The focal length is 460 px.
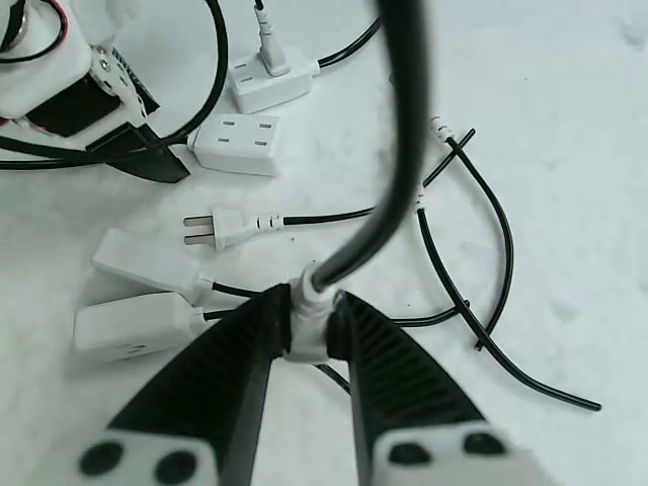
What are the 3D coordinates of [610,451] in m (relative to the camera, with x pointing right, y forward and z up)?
(0.120, 0.199, -0.090)

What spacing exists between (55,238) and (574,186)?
0.292 m

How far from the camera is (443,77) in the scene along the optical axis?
0.293 m

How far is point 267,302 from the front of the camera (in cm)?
12.9

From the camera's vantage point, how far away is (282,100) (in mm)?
284

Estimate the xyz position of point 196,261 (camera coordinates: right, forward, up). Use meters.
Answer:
(-0.067, 0.223, -0.009)

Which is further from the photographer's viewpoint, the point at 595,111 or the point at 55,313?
the point at 595,111

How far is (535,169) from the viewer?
26.1 cm

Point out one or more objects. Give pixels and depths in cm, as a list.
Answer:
- held plug (307, 303): 12.7 cm

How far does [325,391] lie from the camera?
0.708ft

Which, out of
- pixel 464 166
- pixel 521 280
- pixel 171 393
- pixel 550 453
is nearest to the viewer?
pixel 171 393

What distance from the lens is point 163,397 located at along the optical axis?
0.291ft

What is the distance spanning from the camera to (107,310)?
0.208 metres

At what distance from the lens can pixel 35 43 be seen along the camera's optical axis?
15.9 centimetres

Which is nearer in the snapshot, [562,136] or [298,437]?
[298,437]

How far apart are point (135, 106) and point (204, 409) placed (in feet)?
0.527

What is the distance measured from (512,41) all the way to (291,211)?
0.189m

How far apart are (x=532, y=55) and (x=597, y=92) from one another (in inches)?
1.86
